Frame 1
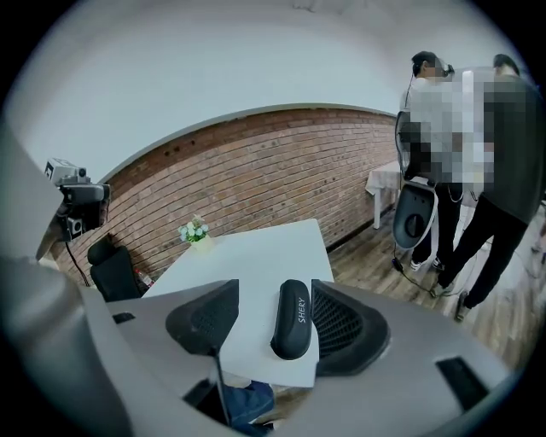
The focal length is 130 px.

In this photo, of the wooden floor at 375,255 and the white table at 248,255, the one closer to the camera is the white table.
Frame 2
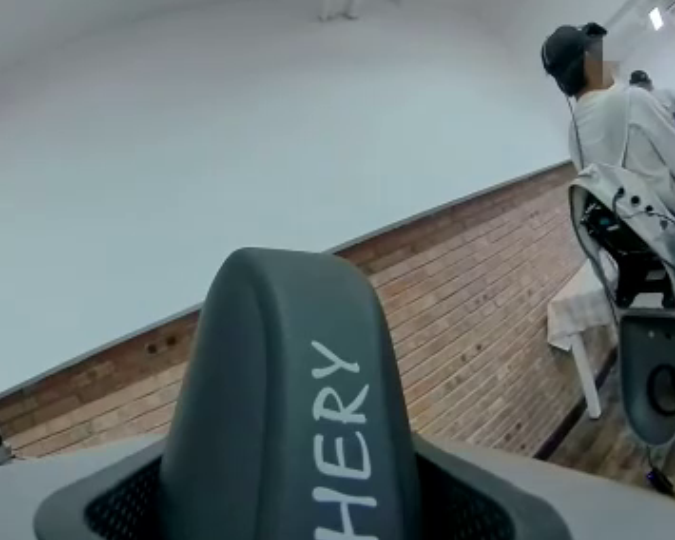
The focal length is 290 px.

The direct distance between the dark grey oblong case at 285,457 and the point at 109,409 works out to 111.6 centimetres.
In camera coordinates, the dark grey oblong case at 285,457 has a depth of 5.8 centimetres.
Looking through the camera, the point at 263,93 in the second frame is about 117.7 centimetres away.
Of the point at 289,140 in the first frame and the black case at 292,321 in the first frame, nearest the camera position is the black case at 292,321 in the first frame.
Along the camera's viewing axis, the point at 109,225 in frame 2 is 80.9 centimetres out.
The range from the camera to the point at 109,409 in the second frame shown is 73.8 centimetres.
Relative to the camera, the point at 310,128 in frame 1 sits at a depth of 93.1 centimetres.
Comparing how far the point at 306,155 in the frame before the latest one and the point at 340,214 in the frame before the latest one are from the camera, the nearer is the point at 306,155 in the frame before the latest one.
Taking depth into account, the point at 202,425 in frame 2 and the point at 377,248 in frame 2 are 120.9 centimetres apart.
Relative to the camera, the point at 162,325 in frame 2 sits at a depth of 88.8 centimetres.
